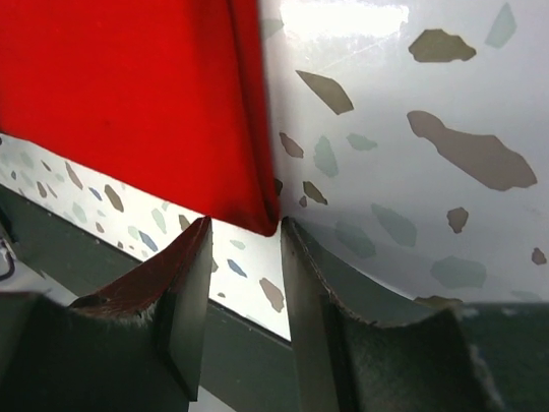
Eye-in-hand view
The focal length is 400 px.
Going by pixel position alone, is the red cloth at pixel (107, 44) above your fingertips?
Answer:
yes
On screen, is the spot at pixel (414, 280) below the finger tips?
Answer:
yes
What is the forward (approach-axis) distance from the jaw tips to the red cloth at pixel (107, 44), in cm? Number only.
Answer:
5.2
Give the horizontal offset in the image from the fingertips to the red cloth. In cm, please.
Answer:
left: 5.2
